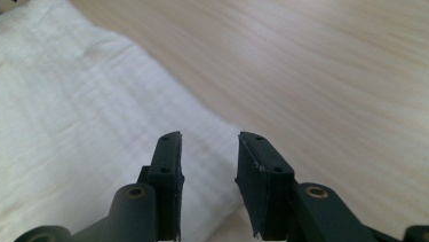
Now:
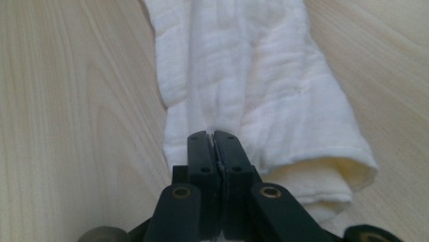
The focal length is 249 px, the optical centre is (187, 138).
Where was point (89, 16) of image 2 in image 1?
out of view
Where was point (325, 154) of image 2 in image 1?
out of view
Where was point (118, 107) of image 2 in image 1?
out of view
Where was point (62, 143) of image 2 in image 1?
out of view
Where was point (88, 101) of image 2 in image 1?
out of view
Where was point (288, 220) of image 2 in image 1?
on the gripper
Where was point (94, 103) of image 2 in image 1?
out of view
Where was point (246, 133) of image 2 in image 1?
out of view
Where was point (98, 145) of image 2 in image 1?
out of view
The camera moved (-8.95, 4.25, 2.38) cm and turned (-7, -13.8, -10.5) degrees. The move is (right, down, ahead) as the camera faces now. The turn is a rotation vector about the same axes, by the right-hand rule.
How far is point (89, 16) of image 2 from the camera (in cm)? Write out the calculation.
Match in image 1: out of view, so can't triangulate
Depth ≈ 19.6 cm
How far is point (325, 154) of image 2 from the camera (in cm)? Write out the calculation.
Match in image 1: out of view, so can't triangulate
Depth ≈ 7.9 cm
